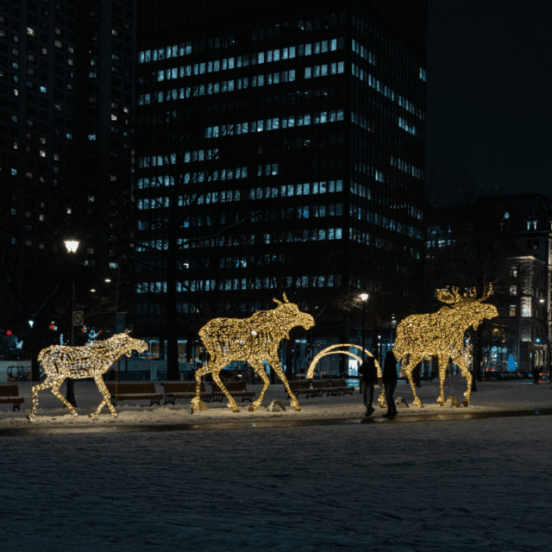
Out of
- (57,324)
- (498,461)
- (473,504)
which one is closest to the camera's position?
(473,504)

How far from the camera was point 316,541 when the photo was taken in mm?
7555

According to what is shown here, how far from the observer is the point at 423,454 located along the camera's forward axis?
14016mm

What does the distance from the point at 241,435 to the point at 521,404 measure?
16810mm

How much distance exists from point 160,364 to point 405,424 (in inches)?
1396

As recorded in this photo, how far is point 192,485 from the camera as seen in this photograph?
35.1 ft

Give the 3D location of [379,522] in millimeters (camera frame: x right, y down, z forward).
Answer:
(1089, 2602, 8422)

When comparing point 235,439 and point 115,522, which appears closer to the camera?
point 115,522

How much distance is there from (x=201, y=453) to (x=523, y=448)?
603 cm

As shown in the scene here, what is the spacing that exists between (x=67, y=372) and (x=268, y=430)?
6.13 meters

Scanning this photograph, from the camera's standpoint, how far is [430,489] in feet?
34.2

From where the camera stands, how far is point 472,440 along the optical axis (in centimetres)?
1630

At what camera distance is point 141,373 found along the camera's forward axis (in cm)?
5397

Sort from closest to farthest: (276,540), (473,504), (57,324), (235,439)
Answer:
1. (276,540)
2. (473,504)
3. (235,439)
4. (57,324)

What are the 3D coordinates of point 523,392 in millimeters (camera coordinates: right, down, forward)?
(13710, 6414, 44062)

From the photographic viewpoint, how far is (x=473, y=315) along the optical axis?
2664cm

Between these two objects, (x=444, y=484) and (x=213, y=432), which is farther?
(x=213, y=432)

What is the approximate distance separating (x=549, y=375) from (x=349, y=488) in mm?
63404

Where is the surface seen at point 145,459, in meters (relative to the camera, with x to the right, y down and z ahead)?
(-2.18, 3.06, 13.32)

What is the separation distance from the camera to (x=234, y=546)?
288 inches

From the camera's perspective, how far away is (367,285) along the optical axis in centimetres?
5341

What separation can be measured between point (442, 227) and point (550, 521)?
42828 millimetres

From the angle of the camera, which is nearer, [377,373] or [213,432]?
[213,432]
